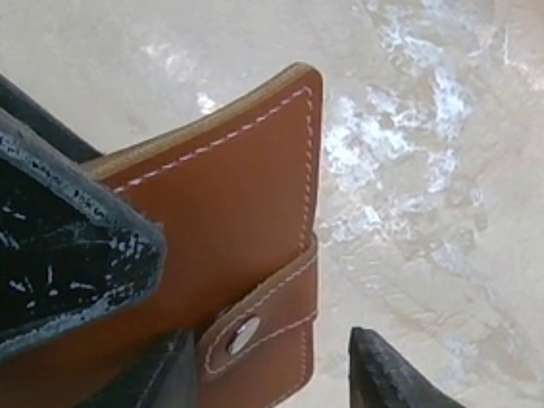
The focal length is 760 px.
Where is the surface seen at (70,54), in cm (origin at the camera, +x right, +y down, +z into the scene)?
(-8.3, -6.1, 31.7)

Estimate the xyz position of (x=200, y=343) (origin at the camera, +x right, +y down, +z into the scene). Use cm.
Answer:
(-1.4, 2.7, 14.3)

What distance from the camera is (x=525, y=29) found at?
0.361 meters

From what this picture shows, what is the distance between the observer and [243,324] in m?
0.148

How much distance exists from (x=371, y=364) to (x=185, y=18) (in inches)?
9.27

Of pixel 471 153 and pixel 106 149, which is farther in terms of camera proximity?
pixel 471 153

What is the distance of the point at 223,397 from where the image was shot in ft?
0.516

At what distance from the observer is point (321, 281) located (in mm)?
357

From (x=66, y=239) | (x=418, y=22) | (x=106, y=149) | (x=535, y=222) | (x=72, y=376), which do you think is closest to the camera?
(x=66, y=239)

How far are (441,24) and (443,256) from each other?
0.360 feet

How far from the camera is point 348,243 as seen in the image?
1.173 ft

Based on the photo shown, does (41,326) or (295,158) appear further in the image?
(295,158)

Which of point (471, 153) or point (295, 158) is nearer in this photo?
point (295, 158)

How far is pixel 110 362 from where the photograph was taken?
134mm

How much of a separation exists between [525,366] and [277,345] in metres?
0.269

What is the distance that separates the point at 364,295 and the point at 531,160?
0.349 feet

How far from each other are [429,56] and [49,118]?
0.874ft

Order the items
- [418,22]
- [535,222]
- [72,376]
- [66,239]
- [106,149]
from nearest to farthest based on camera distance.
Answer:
[66,239]
[72,376]
[106,149]
[418,22]
[535,222]

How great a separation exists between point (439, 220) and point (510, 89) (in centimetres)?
7.1

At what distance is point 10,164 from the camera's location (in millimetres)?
89

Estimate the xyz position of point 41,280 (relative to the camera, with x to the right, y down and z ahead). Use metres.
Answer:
(-0.032, 0.011, 0.104)

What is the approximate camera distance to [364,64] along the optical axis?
0.346 meters

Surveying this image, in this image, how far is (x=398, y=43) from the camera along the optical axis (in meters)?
0.348
